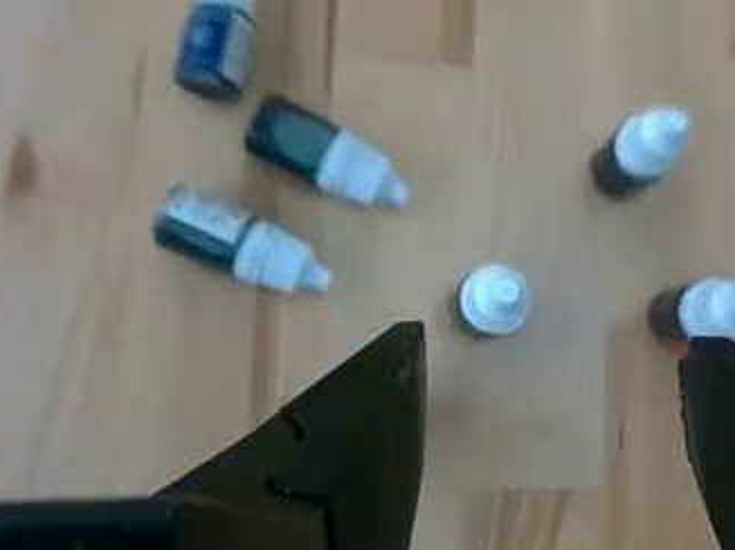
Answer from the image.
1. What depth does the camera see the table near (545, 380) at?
About 0.214 metres
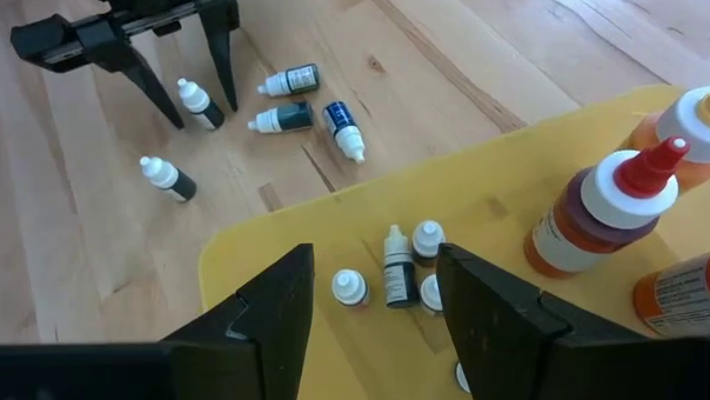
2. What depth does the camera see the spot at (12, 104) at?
About 0.351 metres
